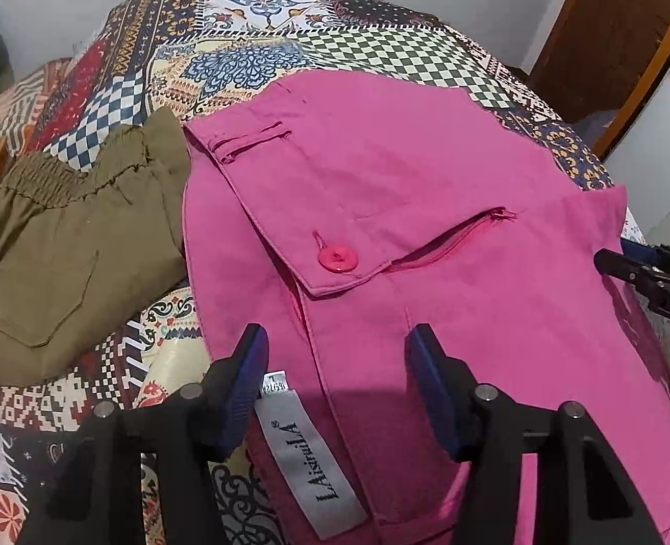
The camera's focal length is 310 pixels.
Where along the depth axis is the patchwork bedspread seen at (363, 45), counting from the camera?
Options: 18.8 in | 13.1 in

13.1 in

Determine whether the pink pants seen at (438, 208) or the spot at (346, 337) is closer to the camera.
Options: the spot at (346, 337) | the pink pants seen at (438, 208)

the spot at (346, 337)

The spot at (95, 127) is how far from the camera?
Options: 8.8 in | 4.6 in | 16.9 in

8.8 in

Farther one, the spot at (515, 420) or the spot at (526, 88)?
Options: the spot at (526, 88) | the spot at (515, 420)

the spot at (526, 88)

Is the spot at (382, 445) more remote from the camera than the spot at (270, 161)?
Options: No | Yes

No

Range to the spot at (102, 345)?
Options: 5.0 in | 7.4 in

5.0 in

